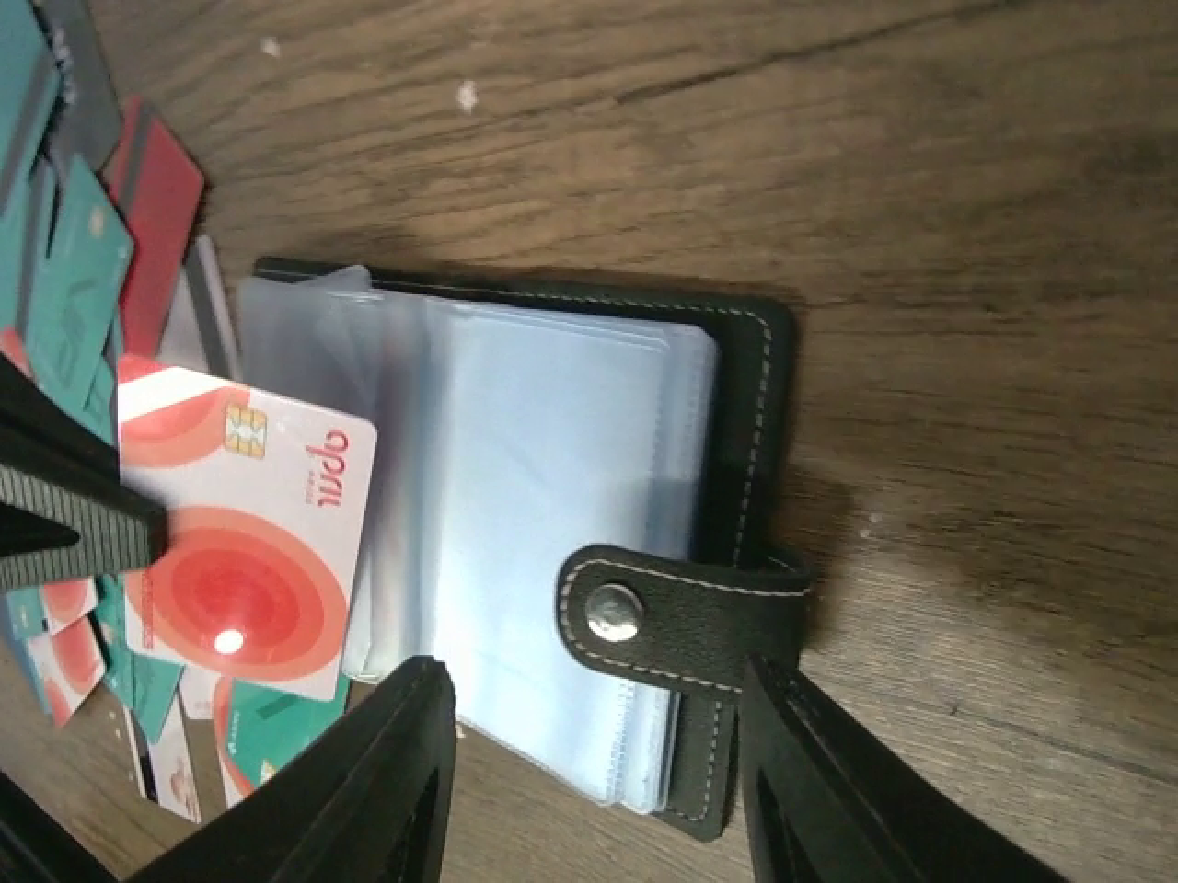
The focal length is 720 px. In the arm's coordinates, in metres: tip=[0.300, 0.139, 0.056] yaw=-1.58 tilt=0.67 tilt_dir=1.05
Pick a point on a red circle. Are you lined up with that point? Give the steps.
Red circle: pixel (240, 574)
Where the gripper would land, going straight down: (674, 647)
Error right in the image ~ -0.106 m
Error up in the image ~ -0.005 m (measured parallel to the ground, though from here the point appears above the landing spot)
Image right, in the arm's axes = (cos(yaw), sin(yaw)) = (cos(-1.58), sin(-1.58)) = (-0.009, -1.000)
Image up, in the arm's axes = (-sin(yaw), cos(yaw)) = (1.000, -0.009)
Move = error right * image right + error up * image up = -0.106 * (-0.009, -1.000) + (-0.005) * (1.000, -0.009) = (-0.004, 0.106) m
New position = tip + move = (0.300, 0.139) + (-0.004, 0.106) = (0.296, 0.245) m
Length of the move = sqrt((-0.004)**2 + 0.106**2) = 0.106 m
Lined up (within 0.02 m)? 0.106 >= 0.02, so no
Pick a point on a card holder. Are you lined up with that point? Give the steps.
Card holder: pixel (726, 606)
Where the gripper would land, going straight down: (674, 647)
Error right in the image ~ 0.006 m
Error up in the image ~ 0.007 m
Image right, in the arm's axes = (cos(yaw), sin(yaw)) = (cos(-1.58), sin(-1.58)) = (-0.009, -1.000)
Image up, in the arm's axes = (-sin(yaw), cos(yaw)) = (1.000, -0.009)
Move = error right * image right + error up * image up = 0.006 * (-0.009, -1.000) + 0.007 * (1.000, -0.009) = (0.007, -0.006) m
New position = tip + move = (0.300, 0.139) + (0.007, -0.006) = (0.307, 0.133) m
Length of the move = sqrt(0.007**2 + (-0.006)**2) = 0.009 m
Lined up (within 0.02 m)? 0.009 < 0.02, so yes
